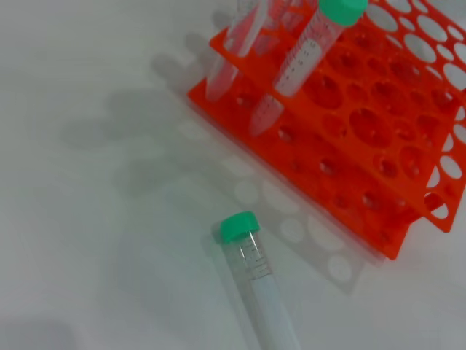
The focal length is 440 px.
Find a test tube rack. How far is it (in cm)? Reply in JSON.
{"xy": [368, 140], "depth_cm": 27.1}
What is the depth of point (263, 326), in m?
0.23
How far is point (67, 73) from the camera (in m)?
0.27
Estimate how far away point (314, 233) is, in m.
0.27
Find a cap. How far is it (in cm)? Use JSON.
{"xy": [235, 227], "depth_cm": 23.7}
